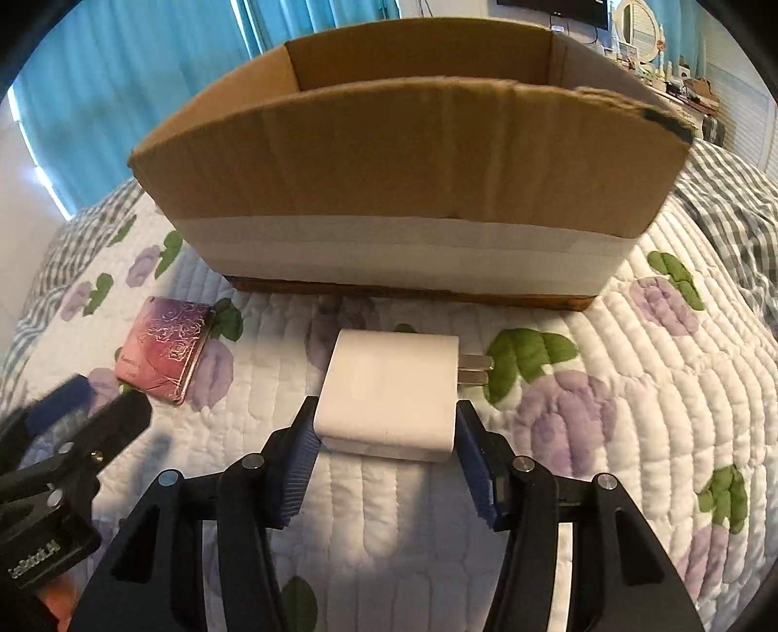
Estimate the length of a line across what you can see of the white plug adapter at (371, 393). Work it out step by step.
Real span ≈ 5.0 cm
Endpoints: (321, 389), (457, 400)
Apparent span = √((457 - 321)² + (400 - 389)²) = 136 px
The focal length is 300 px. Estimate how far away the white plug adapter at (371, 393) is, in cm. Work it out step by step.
Distance = focal length × real span / apparent span = 300 × 5.0 / 136 = 11.0 cm
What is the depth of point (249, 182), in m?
0.09
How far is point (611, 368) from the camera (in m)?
0.10
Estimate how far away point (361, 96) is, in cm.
5.7
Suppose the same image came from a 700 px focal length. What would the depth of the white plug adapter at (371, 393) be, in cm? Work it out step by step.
Distance = focal length × real span / apparent span = 700 × 5.0 / 136 = 25.7 cm
